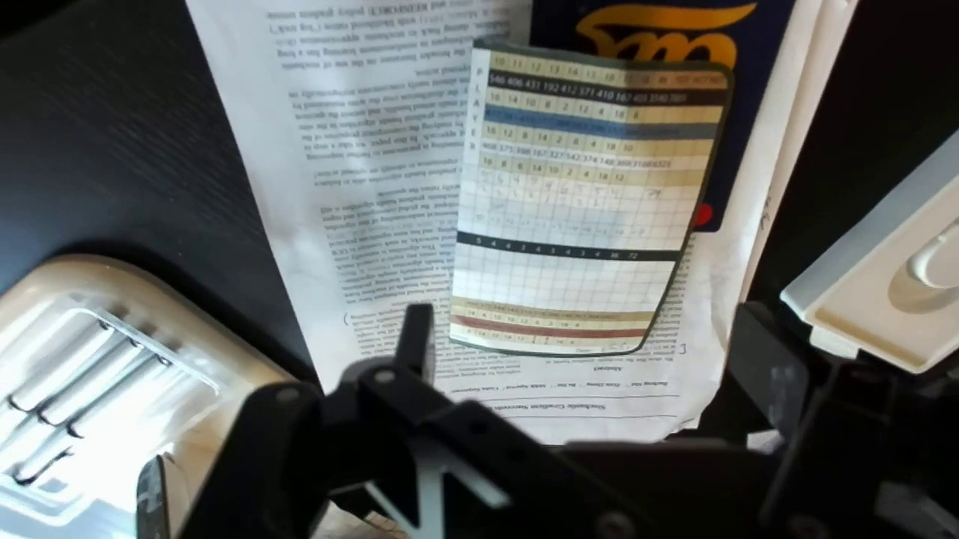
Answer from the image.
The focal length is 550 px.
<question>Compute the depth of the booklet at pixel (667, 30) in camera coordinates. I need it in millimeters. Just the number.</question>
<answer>193</answer>
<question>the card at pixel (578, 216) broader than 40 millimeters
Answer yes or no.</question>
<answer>Yes.</answer>
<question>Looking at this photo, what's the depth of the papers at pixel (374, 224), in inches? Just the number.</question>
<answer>9.5</answer>
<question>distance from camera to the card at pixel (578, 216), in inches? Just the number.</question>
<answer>9.1</answer>
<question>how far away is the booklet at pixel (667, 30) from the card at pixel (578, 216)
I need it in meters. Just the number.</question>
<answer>0.077</answer>
